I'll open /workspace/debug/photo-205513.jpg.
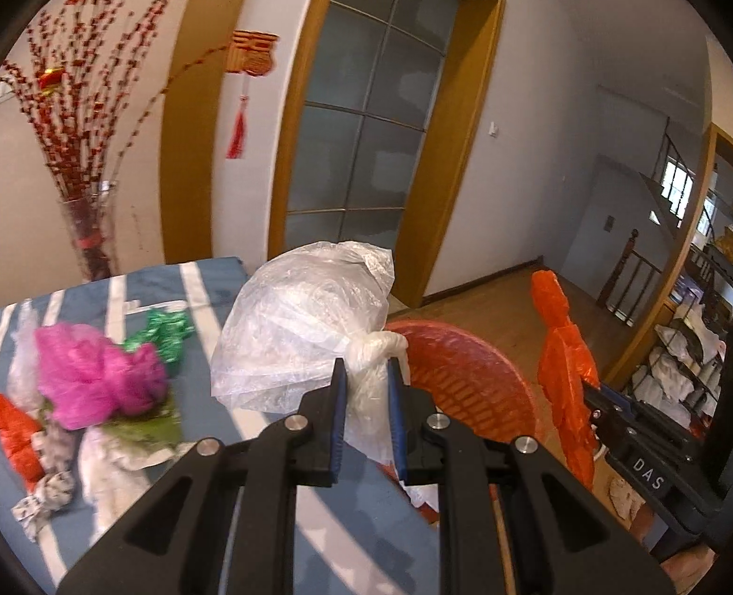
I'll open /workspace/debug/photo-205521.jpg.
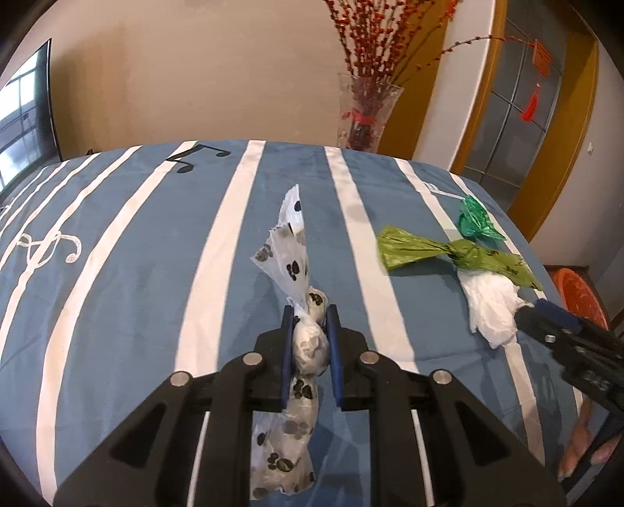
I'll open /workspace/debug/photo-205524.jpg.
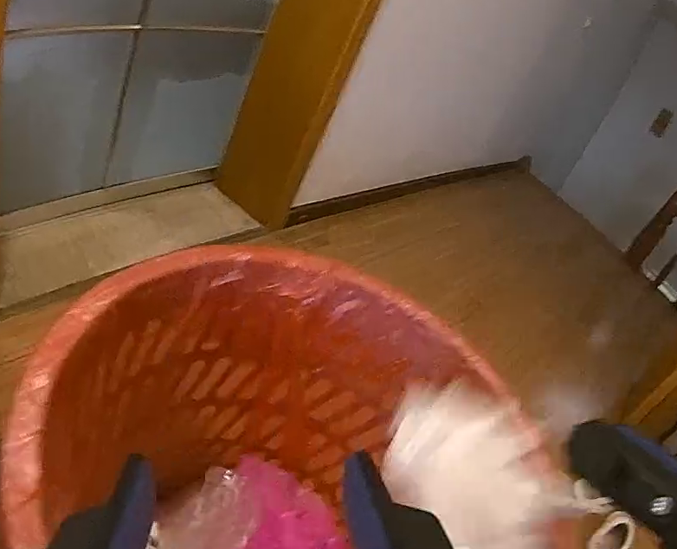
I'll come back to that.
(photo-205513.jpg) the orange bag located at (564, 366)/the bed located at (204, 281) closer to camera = the orange bag
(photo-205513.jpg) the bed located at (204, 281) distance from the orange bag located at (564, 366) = 457 millimeters
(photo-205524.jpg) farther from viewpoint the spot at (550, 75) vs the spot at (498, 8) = the spot at (550, 75)
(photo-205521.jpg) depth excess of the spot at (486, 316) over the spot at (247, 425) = 104 millimeters
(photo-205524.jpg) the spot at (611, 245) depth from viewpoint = 3647 millimeters
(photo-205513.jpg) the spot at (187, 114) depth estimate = 530 millimeters
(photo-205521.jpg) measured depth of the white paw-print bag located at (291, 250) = 108 millimeters
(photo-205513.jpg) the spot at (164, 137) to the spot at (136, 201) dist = 191 millimeters
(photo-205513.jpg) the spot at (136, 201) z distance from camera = 577 millimeters
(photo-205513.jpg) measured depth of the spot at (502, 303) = 2247 millimeters
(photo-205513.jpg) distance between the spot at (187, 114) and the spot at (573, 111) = 3308 millimeters
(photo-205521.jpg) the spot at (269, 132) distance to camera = 726 millimeters
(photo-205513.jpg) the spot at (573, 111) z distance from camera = 1947 millimeters
